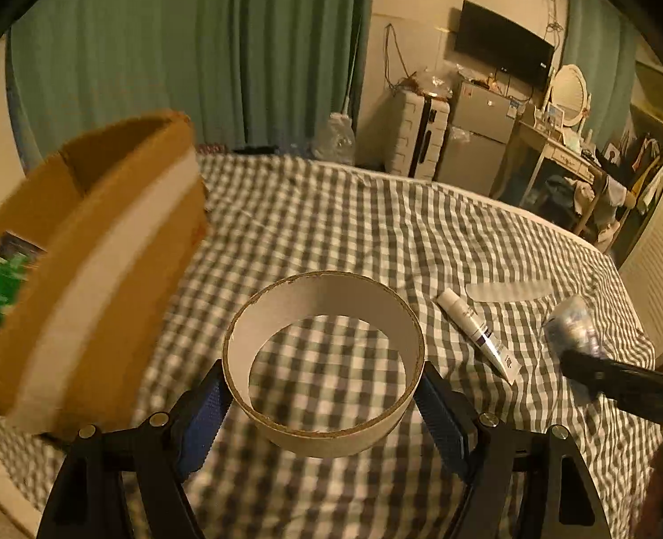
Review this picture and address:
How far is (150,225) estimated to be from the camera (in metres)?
0.187

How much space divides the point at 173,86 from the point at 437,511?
5.550 feet

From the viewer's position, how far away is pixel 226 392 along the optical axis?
0.097 meters

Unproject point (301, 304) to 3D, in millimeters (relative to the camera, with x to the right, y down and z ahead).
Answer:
(-15, 18, 138)

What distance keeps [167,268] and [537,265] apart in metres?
0.471

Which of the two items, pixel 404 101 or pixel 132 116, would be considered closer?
pixel 132 116

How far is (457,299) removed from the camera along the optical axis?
26.0 centimetres

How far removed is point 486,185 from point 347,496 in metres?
1.860

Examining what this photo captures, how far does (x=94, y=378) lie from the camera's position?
4.74 inches

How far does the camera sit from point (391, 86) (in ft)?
4.965

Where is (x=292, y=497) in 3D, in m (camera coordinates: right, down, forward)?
(-0.026, 0.158, 0.141)

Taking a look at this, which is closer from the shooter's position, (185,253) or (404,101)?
(185,253)

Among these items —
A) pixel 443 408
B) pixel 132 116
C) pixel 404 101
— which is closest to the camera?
pixel 443 408

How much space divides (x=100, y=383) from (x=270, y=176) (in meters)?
0.337

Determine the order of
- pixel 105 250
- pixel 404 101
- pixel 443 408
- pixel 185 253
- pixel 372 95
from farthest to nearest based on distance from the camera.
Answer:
1. pixel 372 95
2. pixel 404 101
3. pixel 185 253
4. pixel 105 250
5. pixel 443 408

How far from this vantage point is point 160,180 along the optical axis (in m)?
0.192

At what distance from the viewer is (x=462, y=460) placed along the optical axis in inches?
2.30

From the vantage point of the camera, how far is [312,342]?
23.1 cm

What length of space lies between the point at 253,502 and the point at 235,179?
0.393 meters

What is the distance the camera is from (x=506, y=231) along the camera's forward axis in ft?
1.146

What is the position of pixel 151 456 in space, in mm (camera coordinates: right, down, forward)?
(-48, 48, 48)

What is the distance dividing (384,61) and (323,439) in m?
1.982

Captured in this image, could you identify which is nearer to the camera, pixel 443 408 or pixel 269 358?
pixel 443 408
